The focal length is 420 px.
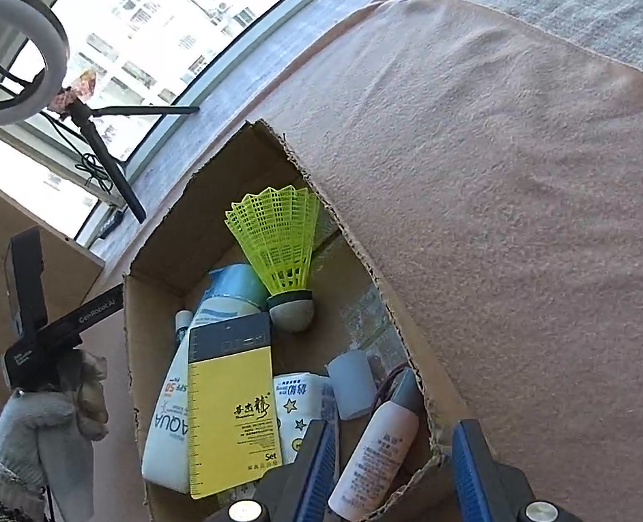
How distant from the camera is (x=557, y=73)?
22.6 cm

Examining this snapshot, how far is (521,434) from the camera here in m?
0.154

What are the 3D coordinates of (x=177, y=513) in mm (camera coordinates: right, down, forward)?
(-87, 135, 196)

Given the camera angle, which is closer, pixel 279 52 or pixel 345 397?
pixel 345 397

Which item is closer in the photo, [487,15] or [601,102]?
[601,102]

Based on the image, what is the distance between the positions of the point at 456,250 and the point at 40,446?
0.348 m

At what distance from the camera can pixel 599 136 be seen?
18.9cm

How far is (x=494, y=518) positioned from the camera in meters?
0.063

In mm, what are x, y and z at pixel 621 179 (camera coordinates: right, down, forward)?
(148, -48, 172)

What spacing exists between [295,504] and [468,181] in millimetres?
205

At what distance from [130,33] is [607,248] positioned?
690 millimetres

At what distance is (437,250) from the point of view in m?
0.224

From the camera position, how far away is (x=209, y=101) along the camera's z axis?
0.596 m

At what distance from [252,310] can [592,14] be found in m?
0.331

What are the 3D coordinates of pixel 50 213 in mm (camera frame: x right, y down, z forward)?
(-506, -105, 664)

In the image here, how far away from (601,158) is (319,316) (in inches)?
7.30

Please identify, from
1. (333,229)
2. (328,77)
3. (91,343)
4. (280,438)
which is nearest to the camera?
(280,438)

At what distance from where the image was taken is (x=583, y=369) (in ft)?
0.489

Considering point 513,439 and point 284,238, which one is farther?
point 284,238

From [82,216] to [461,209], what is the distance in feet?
2.342

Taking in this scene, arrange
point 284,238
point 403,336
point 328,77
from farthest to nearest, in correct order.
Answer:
point 328,77
point 284,238
point 403,336

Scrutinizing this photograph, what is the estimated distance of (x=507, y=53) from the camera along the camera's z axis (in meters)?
0.259

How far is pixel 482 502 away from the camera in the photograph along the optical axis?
2.72 inches
